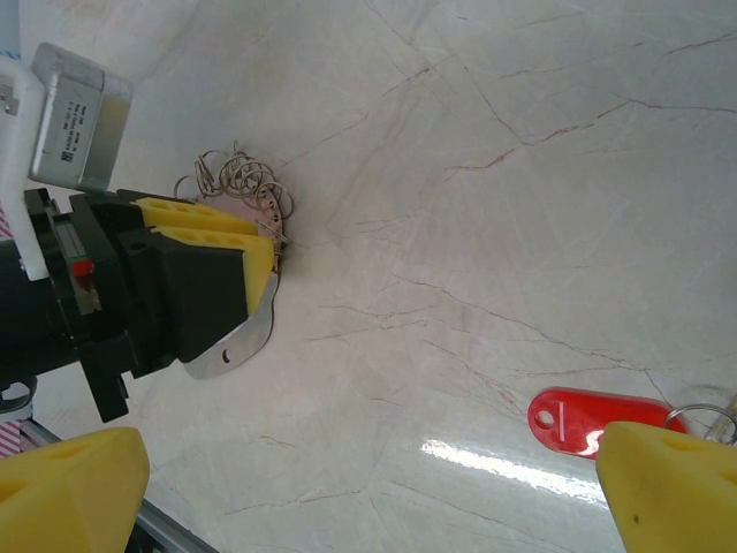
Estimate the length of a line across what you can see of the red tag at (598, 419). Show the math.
Real span ~ 2.2 cm
Endpoints: (593, 458), (602, 393)
Span in the image = sqrt((602 - 593)**2 + (458 - 393)**2) = 66 px
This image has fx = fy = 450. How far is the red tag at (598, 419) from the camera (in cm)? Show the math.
Depth = focal length * real span / span in the image = 450 * 2.2 / 66 = 15.0 cm
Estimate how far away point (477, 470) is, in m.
0.182
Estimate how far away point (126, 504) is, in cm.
8.8
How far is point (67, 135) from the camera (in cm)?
15.4
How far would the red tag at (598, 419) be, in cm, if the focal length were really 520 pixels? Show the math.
Depth = focal length * real span / span in the image = 520 * 2.2 / 66 = 17.3 cm
